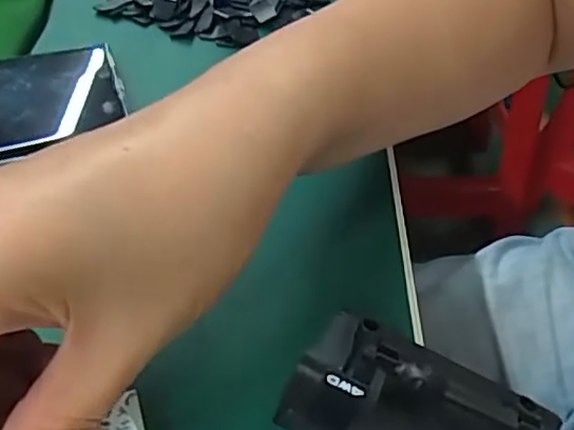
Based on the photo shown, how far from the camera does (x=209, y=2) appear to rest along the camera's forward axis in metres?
0.34

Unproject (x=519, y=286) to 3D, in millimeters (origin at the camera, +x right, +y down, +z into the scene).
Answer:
(139, 42, 382)

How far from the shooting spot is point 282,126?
15.5 cm

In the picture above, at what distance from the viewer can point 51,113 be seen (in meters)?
0.27

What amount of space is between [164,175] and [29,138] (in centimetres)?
13.9

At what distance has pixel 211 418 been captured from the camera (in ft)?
0.62

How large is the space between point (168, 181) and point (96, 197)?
0.01m

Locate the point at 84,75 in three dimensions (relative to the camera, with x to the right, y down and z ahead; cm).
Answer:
(-8.6, -6.0, 27.5)

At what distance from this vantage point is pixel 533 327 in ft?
1.22

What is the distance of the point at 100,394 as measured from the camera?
14.8 centimetres

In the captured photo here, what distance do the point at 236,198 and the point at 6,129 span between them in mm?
153

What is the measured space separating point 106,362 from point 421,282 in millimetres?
262

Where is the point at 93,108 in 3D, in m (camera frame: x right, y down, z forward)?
(-0.080, -0.045, 0.268)

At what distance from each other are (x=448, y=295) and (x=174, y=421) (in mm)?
226

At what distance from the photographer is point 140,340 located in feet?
0.48

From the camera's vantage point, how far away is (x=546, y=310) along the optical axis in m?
0.38

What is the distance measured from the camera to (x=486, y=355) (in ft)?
1.18

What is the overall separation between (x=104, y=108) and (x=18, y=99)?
0.120ft
